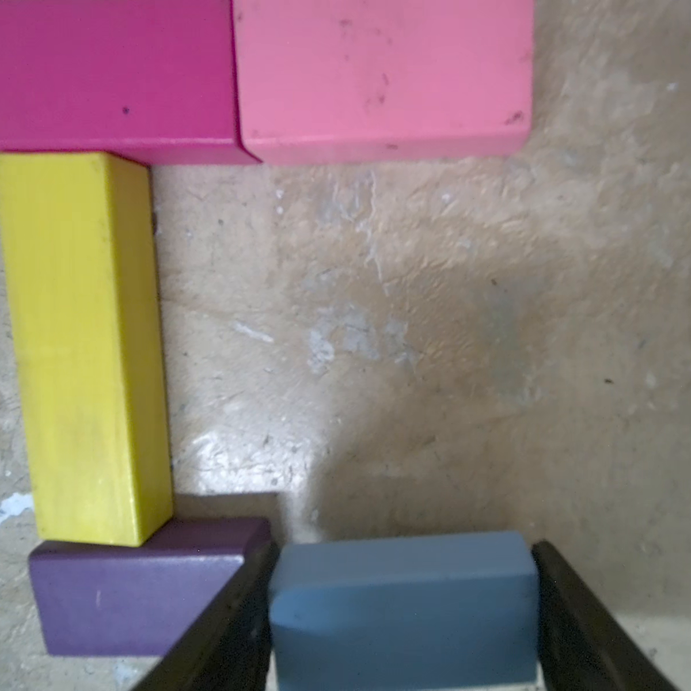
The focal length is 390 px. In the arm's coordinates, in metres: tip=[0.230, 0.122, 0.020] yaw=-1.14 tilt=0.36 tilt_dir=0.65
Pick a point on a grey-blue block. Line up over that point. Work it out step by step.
Grey-blue block: at (401, 603)
Where the gripper would land: (402, 566)
Error right in the image ≈ 0.001 m
Error up in the image ≈ 0.002 m
Image right, in the arm's axes = (cos(yaw), sin(yaw)) = (cos(-1.14), sin(-1.14)) = (0.418, -0.909)
Image up, in the arm's axes = (-sin(yaw), cos(yaw)) = (0.909, 0.418)
Move = error right * image right + error up * image up = 0.001 * (0.418, -0.909) + 0.002 * (0.909, 0.418) = (0.002, 0.000) m
Target = tip + move = (0.230, 0.122) + (0.002, 0.000) = (0.232, 0.122) m
Length of the move = sqrt(0.002^2 + 0.000^2) = 0.002 m
Already lined up (within 0.02 m)? 0.002 < 0.02, so yes
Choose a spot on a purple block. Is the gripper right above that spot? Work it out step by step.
Purple block: at (132, 592)
Where the gripper would land: (402, 566)
Error right in the image ≈ -0.070 m
Error up in the image ≈ -0.011 m
Image right, in the arm's axes = (cos(yaw), sin(yaw)) = (cos(-1.14), sin(-1.14)) = (0.418, -0.909)
Image up, in the arm's axes = (-sin(yaw), cos(yaw)) = (0.909, 0.418)
Move = error right * image right + error up * image up = -0.070 * (0.418, -0.909) + (-0.011) * (0.909, 0.418) = (-0.039, 0.059) m
Target = tip + move = (0.230, 0.122) + (-0.039, 0.059) = (0.191, 0.181) m
Length of the move = sqrt((-0.039)^2 + 0.059^2) = 0.071 m
Lined up (within 0.02 m)? 0.071 >= 0.02, so no
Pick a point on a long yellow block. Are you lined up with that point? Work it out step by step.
Long yellow block: at (84, 347)
Where the gripper would land: (402, 566)
Error right in the image ≈ -0.076 m
Error up in the image ≈ 0.049 m
Image right, in the arm's axes = (cos(yaw), sin(yaw)) = (cos(-1.14), sin(-1.14)) = (0.418, -0.909)
Image up, in the arm's axes = (-sin(yaw), cos(yaw)) = (0.909, 0.418)
Move = error right * image right + error up * image up = -0.076 * (0.418, -0.909) + 0.049 * (0.909, 0.418) = (0.013, 0.090) m
Target = tip + move = (0.230, 0.122) + (0.013, 0.090) = (0.243, 0.212) m
Length of the move = sqrt(0.013^2 + 0.090^2) = 0.091 m
Lined up (within 0.02 m)? 0.091 >= 0.02, so no
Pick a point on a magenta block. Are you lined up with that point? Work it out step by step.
Magenta block: at (102, 78)
Where the gripper would land: (402, 566)
Error right in the image ≈ -0.065 m
Error up in the image ≈ 0.103 m
Image right, in the arm's axes = (cos(yaw), sin(yaw)) = (cos(-1.14), sin(-1.14)) = (0.418, -0.909)
Image up, in the arm's axes = (-sin(yaw), cos(yaw)) = (0.909, 0.418)
Move = error right * image right + error up * image up = -0.065 * (0.418, -0.909) + 0.103 * (0.909, 0.418) = (0.066, 0.102) m
Target = tip + move = (0.230, 0.122) + (0.066, 0.102) = (0.296, 0.224) m
Length of the move = sqrt(0.066^2 + 0.102^2) = 0.121 m
Lined up (within 0.02 m)? 0.121 >= 0.02, so no
